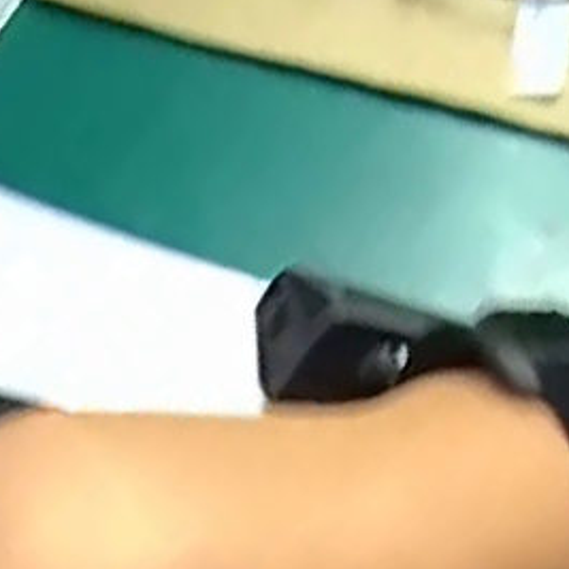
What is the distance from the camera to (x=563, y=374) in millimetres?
238

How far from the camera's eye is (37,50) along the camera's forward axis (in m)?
0.464

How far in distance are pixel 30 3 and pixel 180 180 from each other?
9.1 centimetres

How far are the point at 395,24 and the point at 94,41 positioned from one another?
0.113 meters

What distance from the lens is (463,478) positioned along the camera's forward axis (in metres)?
0.223

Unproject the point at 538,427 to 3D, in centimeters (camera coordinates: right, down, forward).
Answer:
(4.6, 2.6, 23.0)

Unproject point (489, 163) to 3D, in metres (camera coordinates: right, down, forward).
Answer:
(0.069, -0.041, 0.428)

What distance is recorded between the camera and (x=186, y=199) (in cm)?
44.5

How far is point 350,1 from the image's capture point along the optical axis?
0.489 meters

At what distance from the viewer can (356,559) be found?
209mm

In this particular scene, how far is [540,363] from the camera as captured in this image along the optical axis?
0.237m

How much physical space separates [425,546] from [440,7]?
0.303 metres

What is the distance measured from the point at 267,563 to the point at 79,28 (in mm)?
305

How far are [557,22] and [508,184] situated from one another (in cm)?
9.0

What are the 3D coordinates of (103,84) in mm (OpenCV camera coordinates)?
(-65, -72, 459)

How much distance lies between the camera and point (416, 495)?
0.220 metres

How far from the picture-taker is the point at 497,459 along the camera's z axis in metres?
0.226
